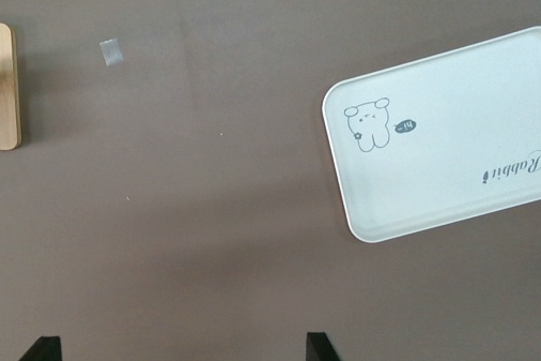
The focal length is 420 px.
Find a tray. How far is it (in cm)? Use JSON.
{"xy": [441, 138], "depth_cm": 54.0}
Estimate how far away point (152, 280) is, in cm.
58.2
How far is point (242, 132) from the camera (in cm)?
54.6
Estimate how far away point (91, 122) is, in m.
0.547
